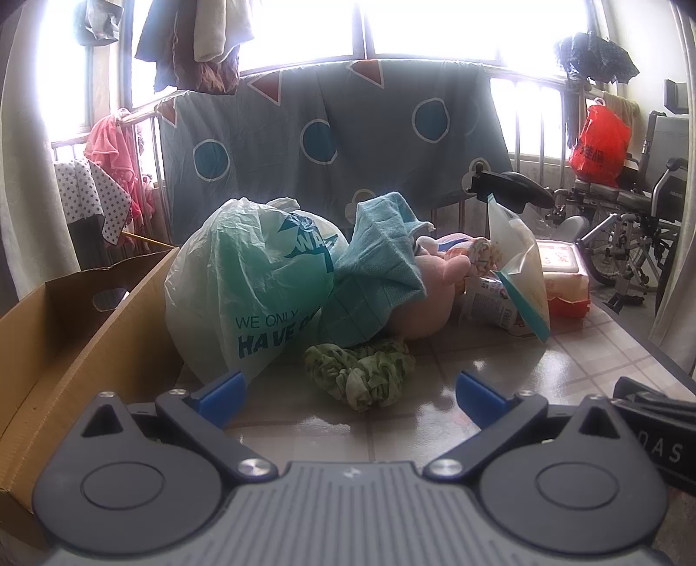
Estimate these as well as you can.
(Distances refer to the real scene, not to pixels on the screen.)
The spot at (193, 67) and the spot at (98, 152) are 0.98 m apart.
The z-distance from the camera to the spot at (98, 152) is 1.27 m.
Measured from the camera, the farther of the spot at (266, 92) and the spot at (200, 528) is the spot at (266, 92).
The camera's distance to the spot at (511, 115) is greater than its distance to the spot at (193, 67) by 0.44 m.
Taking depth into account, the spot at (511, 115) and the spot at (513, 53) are 0.46 m apart.
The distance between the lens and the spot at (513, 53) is 1.24 m.
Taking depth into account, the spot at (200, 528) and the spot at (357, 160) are 1.53 m apart.
